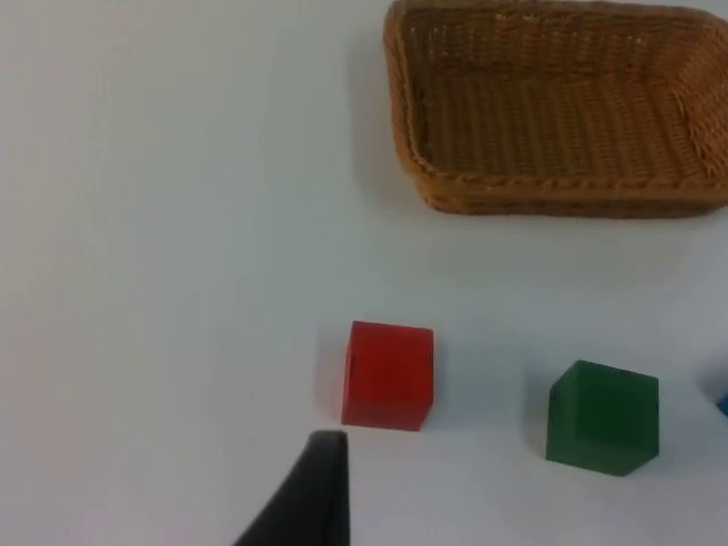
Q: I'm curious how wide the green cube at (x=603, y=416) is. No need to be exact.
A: It's about 68 mm across.
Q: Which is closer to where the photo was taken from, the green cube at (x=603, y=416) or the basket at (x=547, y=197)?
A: That's the green cube.
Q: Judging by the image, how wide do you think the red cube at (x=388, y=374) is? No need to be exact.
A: roughly 52 mm
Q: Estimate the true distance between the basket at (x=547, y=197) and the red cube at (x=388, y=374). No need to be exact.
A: It's about 170 mm.
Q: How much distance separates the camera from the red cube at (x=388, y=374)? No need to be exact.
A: 401 mm.
